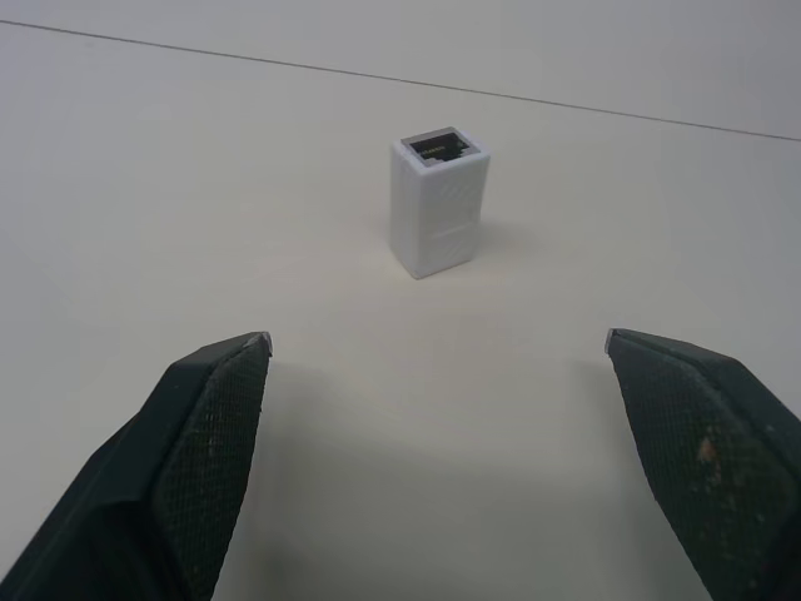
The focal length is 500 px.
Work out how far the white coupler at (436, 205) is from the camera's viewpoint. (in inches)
Roughly 4.6 in from the viewpoint.

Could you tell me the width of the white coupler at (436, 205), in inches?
I'd say 0.9 in.

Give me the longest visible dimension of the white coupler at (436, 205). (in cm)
It's 3.6 cm long.

